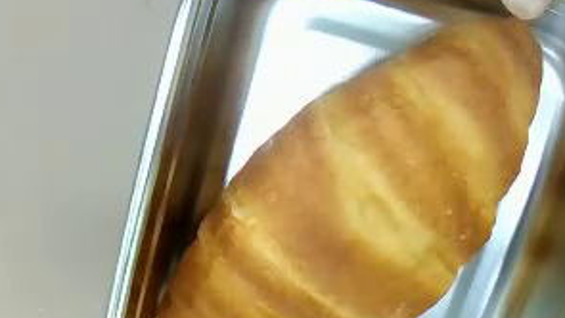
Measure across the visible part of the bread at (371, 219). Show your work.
Actual size ≈ 6.4 cm
Endpoints: (286, 126), (441, 296)
Apparent size = √((441 - 286)² + (296 - 126)²) = 230 px
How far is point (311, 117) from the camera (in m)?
0.183
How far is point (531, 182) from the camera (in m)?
0.208
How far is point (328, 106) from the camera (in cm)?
18.3
